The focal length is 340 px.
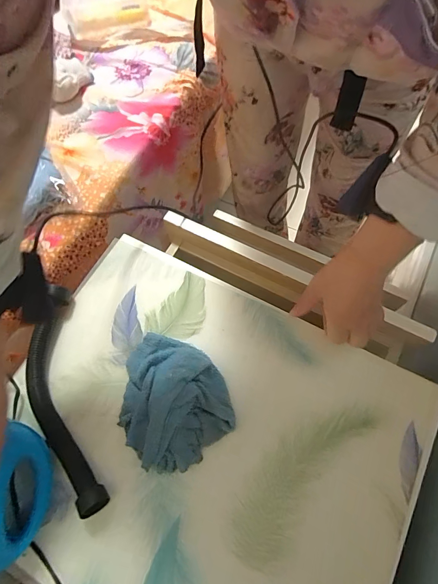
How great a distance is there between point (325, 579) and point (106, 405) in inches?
12.16

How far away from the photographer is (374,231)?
0.352m

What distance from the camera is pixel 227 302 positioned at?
0.476 metres

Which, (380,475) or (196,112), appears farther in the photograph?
(196,112)

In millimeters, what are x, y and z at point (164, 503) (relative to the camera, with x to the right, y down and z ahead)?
(-62, 243, 385)

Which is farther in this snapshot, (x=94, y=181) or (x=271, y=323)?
(x=94, y=181)

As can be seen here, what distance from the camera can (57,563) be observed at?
1.199 ft

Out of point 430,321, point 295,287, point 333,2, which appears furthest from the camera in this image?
point 430,321

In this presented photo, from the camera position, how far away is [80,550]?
1.215ft

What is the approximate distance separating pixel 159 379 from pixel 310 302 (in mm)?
209

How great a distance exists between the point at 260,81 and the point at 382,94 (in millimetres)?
185

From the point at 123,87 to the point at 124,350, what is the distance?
0.485 m

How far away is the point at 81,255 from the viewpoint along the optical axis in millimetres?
522

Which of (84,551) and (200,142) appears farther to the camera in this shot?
(200,142)

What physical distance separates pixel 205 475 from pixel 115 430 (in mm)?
122

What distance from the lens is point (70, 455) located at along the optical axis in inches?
15.85

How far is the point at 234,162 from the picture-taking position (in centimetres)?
74.0

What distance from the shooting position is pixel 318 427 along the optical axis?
1.347 feet

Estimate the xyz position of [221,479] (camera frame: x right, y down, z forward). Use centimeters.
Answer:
(0.3, 22.0, 39.4)

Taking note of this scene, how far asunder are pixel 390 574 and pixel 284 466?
14.3 cm

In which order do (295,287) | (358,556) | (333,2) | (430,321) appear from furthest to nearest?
1. (430,321)
2. (295,287)
3. (358,556)
4. (333,2)

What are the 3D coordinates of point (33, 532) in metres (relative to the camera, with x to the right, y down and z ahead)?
(-0.197, 0.255, 0.357)

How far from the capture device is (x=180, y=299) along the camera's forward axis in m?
0.487
